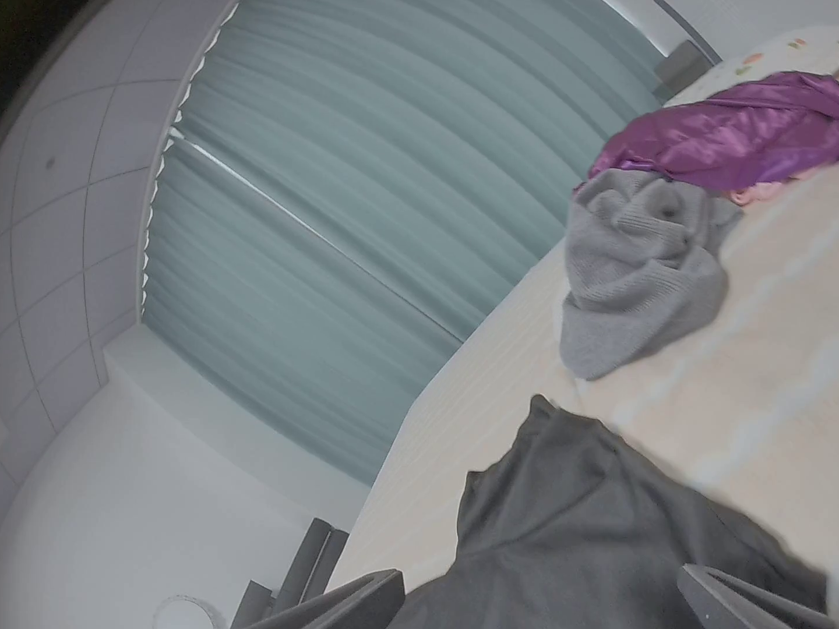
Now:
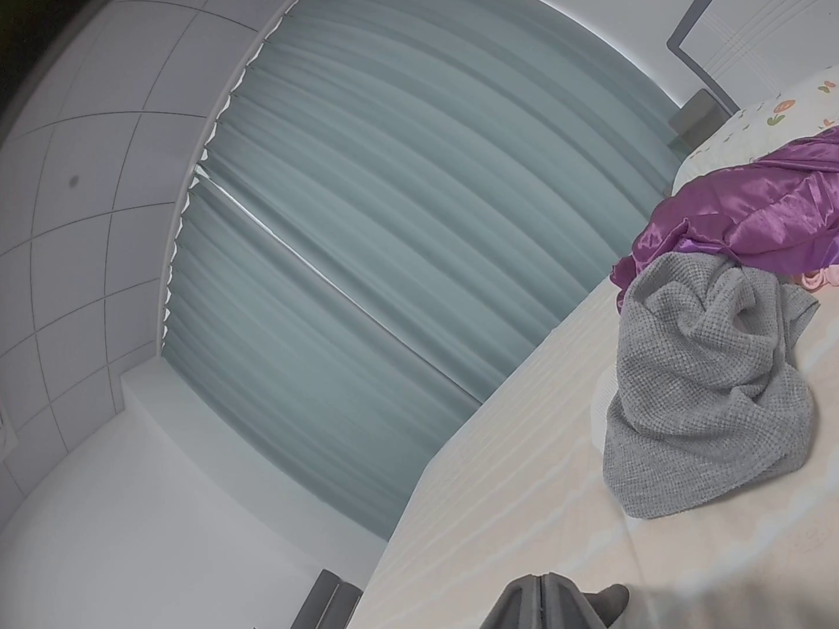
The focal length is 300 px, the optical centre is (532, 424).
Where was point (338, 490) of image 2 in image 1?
[326, 440]
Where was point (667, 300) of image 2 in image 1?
[604, 203]
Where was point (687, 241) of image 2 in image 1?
[627, 162]
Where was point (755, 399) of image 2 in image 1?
[668, 267]
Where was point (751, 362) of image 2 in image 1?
[664, 240]
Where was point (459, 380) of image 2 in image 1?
[443, 321]
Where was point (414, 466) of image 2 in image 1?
[400, 411]
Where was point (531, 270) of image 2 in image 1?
[512, 212]
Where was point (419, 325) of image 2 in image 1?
[401, 268]
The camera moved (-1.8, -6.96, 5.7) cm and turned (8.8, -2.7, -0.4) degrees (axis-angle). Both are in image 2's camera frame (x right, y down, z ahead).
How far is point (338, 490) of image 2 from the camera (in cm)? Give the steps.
In image 1: (326, 440)
Lens distortion: too large to triangulate
Depth ≈ 202.3 cm
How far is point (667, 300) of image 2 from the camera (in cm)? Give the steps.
In image 1: (604, 203)
Lens distortion: too large to triangulate
Depth ≈ 18.6 cm
